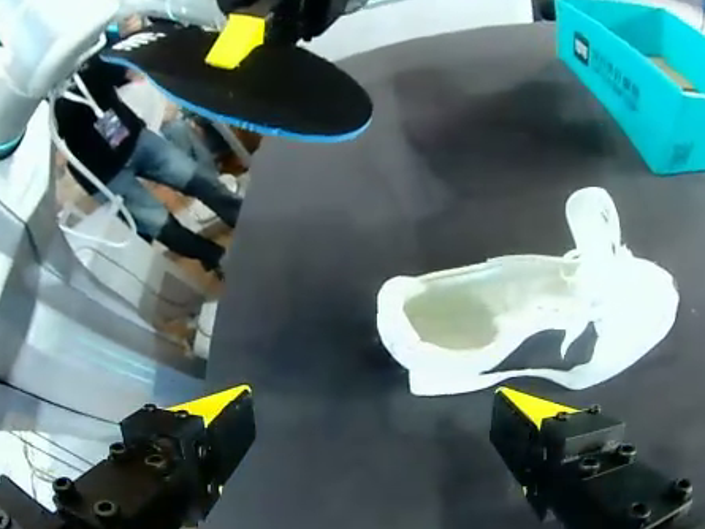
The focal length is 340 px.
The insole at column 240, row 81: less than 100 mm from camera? no
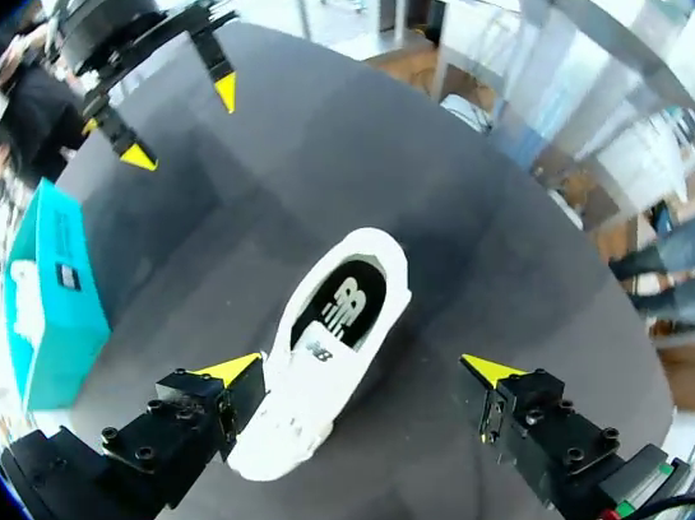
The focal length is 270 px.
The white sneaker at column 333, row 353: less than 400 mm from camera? yes
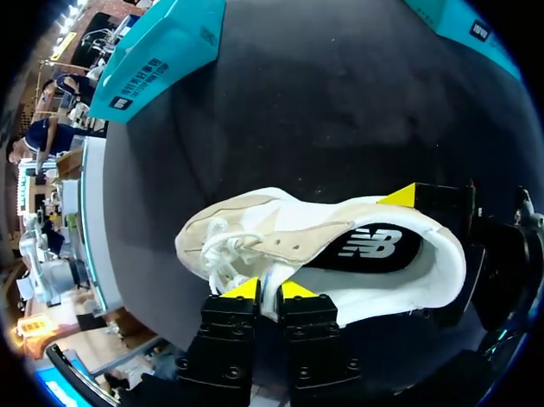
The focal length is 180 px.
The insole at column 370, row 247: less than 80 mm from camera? no
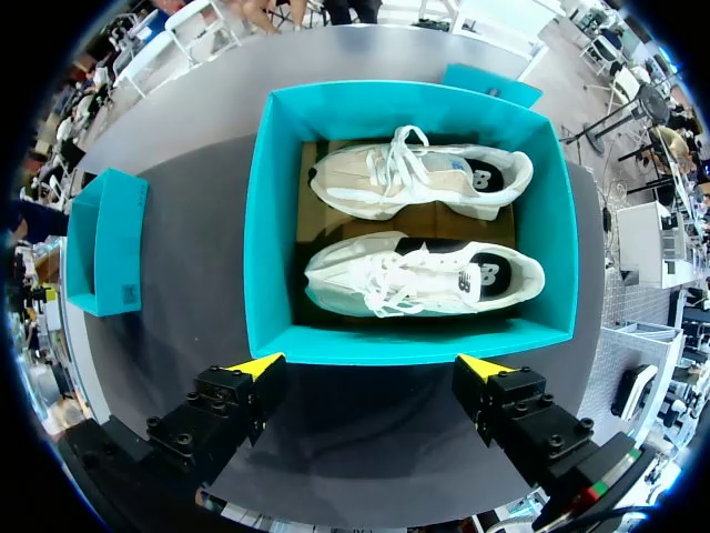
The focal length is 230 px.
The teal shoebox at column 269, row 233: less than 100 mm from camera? no
